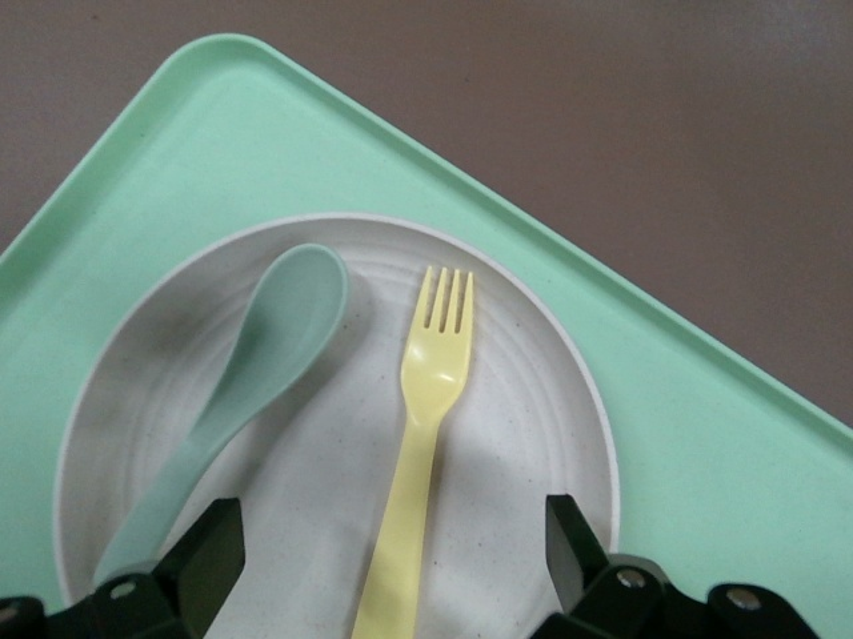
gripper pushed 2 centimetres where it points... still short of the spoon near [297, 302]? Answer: Yes
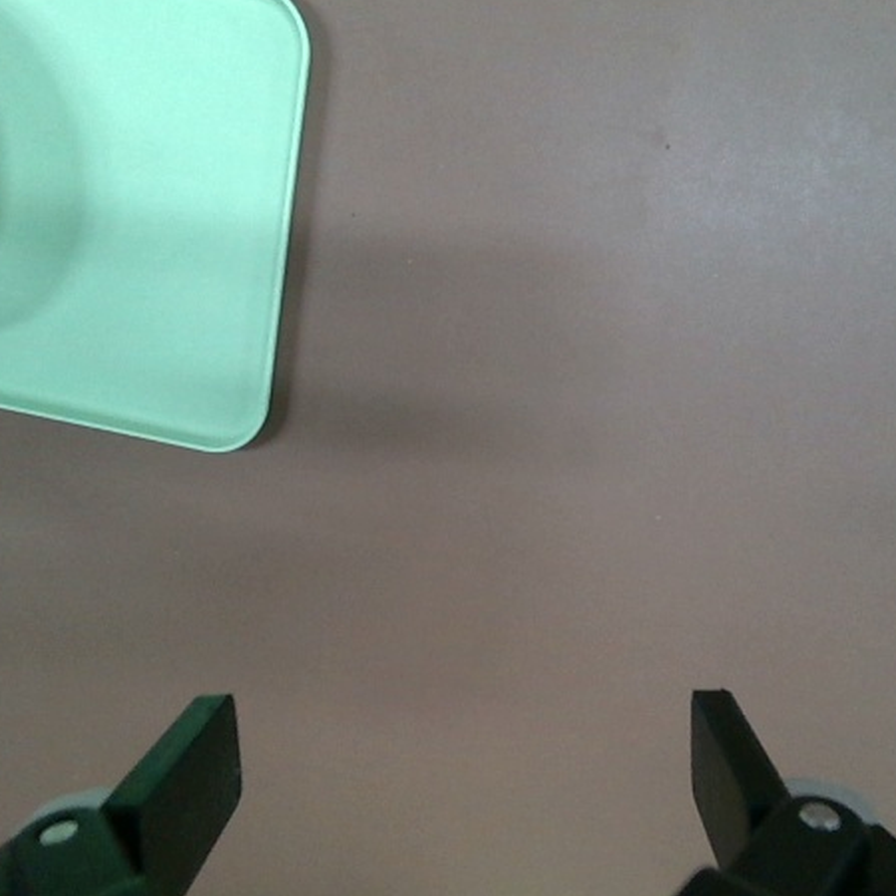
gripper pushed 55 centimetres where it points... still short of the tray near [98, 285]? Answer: No
